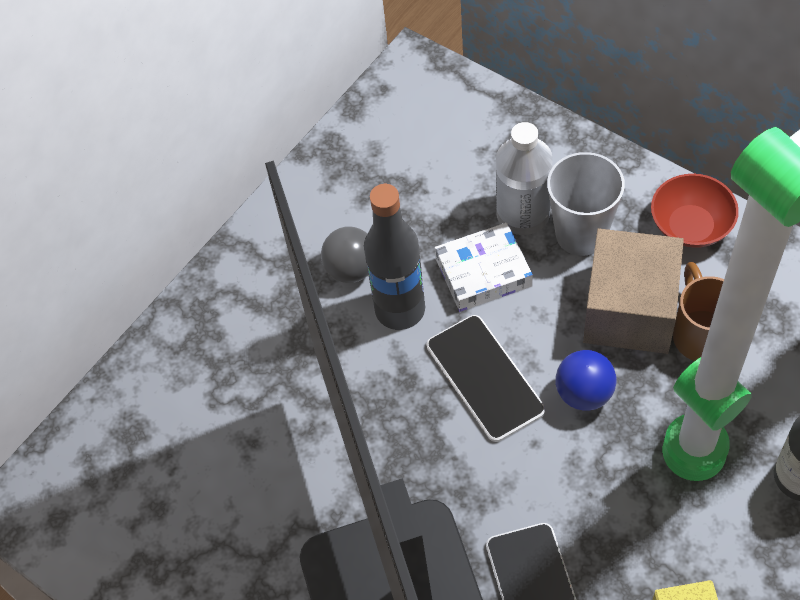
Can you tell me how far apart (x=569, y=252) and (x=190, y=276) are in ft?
1.502

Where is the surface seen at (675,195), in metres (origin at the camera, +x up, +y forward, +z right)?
(0.126, 1.589, 0.332)

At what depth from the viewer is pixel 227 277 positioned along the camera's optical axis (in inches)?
62.66

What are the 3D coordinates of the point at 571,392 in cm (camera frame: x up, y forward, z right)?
(-10.0, 142.7, 18.6)

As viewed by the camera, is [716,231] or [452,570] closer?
[452,570]

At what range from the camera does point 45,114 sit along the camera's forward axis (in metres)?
1.318

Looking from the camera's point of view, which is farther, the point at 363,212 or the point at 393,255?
the point at 363,212

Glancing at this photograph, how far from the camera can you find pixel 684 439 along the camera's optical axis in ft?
4.536

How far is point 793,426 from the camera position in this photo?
1332mm

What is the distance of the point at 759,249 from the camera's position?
1.051m

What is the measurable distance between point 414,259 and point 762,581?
0.495 meters

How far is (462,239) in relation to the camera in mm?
1562

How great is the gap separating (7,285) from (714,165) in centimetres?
96.8

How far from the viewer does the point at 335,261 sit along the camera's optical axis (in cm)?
152.7

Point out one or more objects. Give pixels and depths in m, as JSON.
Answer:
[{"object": "phone", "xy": [485, 378], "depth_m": 1.489}, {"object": "ball", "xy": [345, 255], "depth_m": 1.523}]

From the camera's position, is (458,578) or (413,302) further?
(413,302)

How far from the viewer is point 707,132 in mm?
1781

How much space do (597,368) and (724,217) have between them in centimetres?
28.4
